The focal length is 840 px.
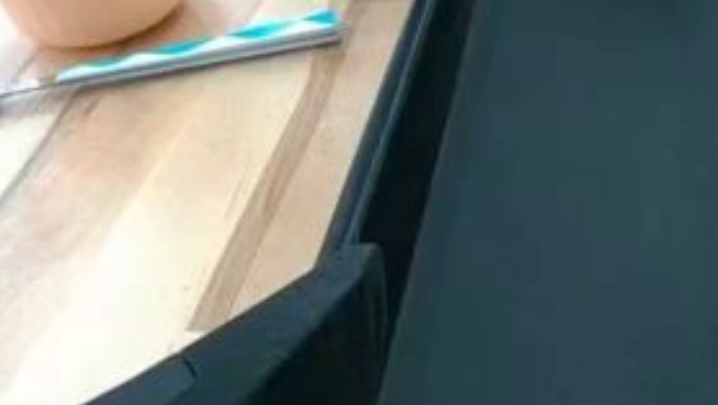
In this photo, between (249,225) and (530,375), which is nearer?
(530,375)

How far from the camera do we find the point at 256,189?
296 mm

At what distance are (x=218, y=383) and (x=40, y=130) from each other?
1.001ft

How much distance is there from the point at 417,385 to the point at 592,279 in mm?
57

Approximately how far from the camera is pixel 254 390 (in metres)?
0.071

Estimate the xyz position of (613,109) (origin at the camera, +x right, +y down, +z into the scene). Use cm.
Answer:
(8.9, -3.2, 28.2)

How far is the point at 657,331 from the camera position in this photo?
21.5 cm

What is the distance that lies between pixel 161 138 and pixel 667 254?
19.3cm

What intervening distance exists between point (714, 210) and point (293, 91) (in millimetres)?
168

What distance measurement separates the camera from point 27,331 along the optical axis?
0.276 metres

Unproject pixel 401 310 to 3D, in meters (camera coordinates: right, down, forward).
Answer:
(0.013, 0.030, 0.242)

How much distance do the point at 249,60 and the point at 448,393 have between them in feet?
0.615

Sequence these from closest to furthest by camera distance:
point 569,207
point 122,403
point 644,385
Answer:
point 122,403
point 644,385
point 569,207

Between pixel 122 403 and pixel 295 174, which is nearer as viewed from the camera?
pixel 122 403

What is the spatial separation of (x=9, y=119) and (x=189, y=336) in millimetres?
156

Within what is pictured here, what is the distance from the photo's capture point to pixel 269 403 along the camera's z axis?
0.238 feet

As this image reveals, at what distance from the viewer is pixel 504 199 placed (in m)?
0.263

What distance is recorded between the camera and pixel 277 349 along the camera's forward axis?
7.8 centimetres

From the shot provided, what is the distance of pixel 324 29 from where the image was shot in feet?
1.154

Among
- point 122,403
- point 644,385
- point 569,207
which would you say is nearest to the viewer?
point 122,403

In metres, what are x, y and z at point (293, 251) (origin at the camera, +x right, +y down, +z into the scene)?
(-0.019, 0.015, 0.270)

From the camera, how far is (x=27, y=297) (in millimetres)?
286

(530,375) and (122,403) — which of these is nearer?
(122,403)
